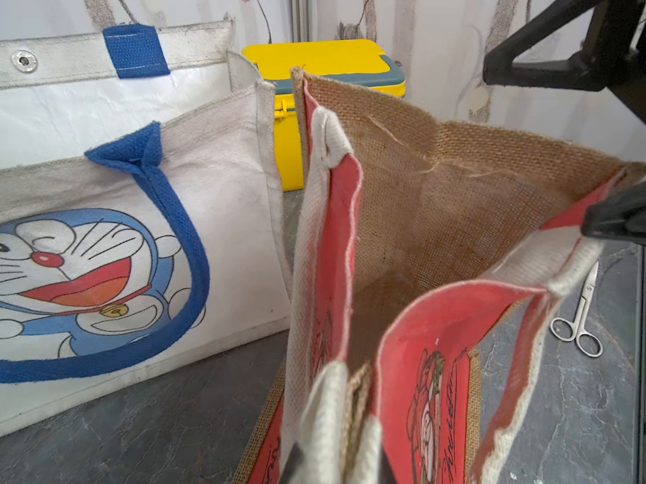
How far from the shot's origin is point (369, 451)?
0.072 m

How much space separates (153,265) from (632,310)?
47.3cm

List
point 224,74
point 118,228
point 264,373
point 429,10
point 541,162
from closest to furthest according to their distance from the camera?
point 541,162
point 118,228
point 224,74
point 264,373
point 429,10

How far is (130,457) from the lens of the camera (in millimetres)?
280

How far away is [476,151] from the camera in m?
0.172

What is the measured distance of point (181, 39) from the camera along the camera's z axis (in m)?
0.259

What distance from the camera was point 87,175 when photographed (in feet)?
0.625

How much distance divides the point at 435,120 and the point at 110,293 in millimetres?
243

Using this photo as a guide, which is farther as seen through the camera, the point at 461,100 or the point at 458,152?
the point at 461,100

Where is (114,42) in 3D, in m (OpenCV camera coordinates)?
(-0.152, -0.137, 0.248)

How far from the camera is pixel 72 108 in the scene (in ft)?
0.865

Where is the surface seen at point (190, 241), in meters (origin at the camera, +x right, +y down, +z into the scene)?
(-0.094, -0.001, 0.250)

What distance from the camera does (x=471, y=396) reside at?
293mm

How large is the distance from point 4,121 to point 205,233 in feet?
0.533

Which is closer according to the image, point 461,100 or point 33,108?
point 33,108

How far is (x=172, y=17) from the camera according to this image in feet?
1.663

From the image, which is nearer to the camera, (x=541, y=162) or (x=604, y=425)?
(x=541, y=162)

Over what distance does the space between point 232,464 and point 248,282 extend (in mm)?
131

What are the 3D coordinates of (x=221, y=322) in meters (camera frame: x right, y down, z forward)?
(-0.089, 0.066, 0.309)

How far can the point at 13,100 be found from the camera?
0.248 metres

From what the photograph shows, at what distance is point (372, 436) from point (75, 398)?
1.052 ft

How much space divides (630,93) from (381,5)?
0.484 meters

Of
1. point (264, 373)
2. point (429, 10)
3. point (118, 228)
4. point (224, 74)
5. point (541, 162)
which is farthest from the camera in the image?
point (429, 10)
